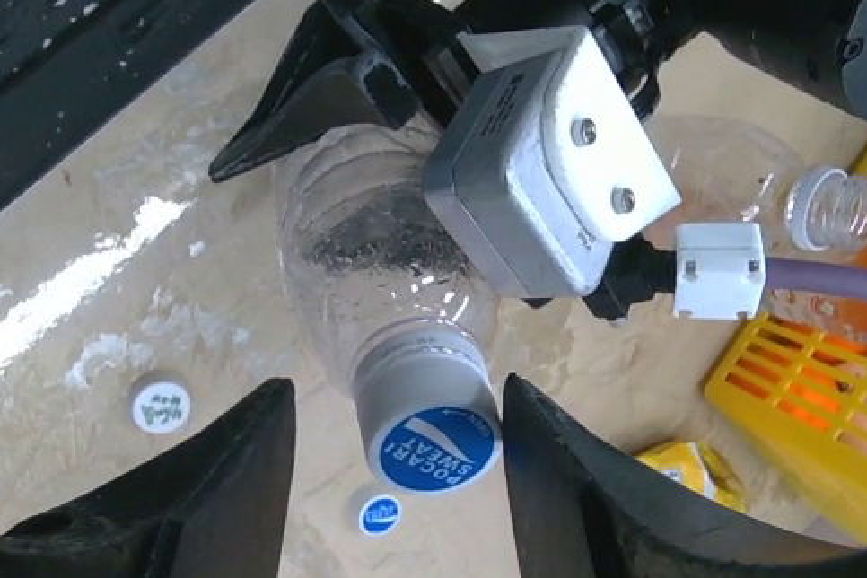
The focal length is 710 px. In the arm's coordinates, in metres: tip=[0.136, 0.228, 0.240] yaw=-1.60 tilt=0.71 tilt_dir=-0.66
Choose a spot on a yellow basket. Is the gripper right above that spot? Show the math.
Yellow basket: pixel (864, 431)
Where the gripper would land: (395, 393)
Offset right in the picture ≈ 0.385 m
Offset up in the picture ≈ -0.151 m
Picture right, in the arm's axes = (cos(yaw), sin(yaw)) = (cos(-1.60), sin(-1.60)) = (-0.029, -1.000)
Picture up, in the arm's axes = (-sin(yaw), cos(yaw)) = (1.000, -0.029)
Move = offset right × picture right + offset up × picture up = 0.385 × (-0.029, -1.000) + (-0.151) × (1.000, -0.029) = (-0.162, -0.381) m
Target = tip + move = (0.136, 0.228) + (-0.162, -0.381) = (-0.026, -0.153) m
Distance to move = √((-0.162)² + (-0.381)²) = 0.414 m
Lined up (within 0.02 m)? 0.414 ≥ 0.02, so no
